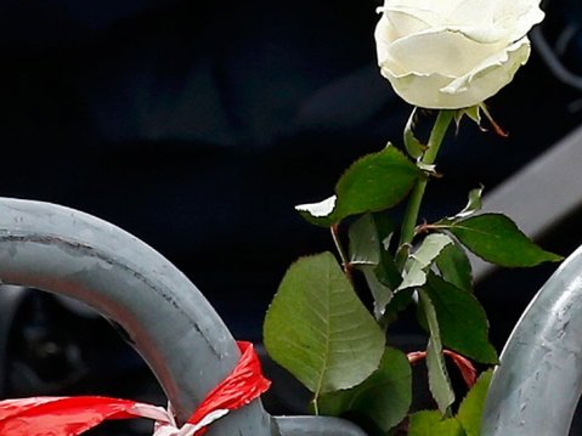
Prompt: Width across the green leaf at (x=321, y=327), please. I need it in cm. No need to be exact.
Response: 4 centimeters.

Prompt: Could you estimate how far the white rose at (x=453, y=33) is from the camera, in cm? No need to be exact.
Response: 115 centimeters.

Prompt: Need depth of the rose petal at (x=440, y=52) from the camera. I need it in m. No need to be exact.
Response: 1.15 meters.

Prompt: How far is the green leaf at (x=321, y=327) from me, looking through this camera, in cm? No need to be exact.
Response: 118 centimeters.

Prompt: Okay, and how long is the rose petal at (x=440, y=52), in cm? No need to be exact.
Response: 5 centimeters.

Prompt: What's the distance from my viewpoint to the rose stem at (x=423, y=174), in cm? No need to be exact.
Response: 119 centimeters.

